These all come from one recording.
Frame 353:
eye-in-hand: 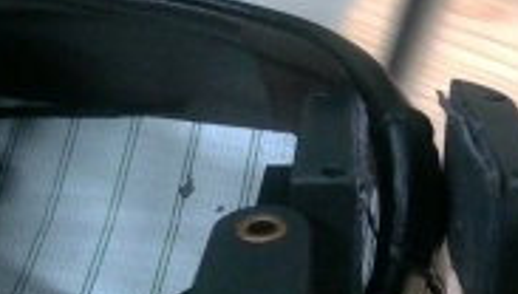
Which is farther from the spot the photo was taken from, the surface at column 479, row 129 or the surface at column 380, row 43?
the surface at column 380, row 43
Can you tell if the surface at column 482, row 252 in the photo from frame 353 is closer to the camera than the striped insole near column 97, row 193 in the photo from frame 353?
yes
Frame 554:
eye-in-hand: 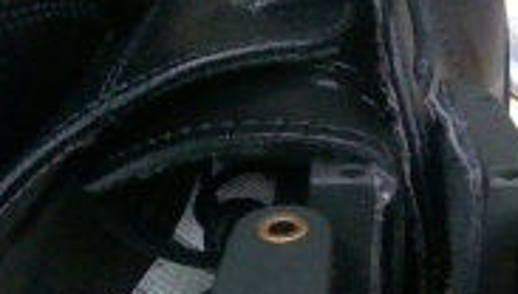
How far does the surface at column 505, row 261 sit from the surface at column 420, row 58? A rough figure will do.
roughly 39 mm
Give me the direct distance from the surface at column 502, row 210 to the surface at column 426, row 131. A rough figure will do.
roughly 21 mm
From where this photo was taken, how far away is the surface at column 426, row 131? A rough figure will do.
roughly 92 mm
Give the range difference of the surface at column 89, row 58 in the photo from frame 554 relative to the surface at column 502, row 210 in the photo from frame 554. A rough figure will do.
roughly 49 mm
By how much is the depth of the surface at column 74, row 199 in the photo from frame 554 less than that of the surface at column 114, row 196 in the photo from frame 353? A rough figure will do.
88 mm
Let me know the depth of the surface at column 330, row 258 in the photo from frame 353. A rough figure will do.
roughly 78 mm
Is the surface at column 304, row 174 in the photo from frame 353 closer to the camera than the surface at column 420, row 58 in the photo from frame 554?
yes
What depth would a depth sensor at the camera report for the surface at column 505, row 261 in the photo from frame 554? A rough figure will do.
roughly 76 mm
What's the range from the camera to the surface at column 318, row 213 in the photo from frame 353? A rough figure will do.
roughly 78 mm
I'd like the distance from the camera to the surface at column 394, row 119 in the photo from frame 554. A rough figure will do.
roughly 89 mm
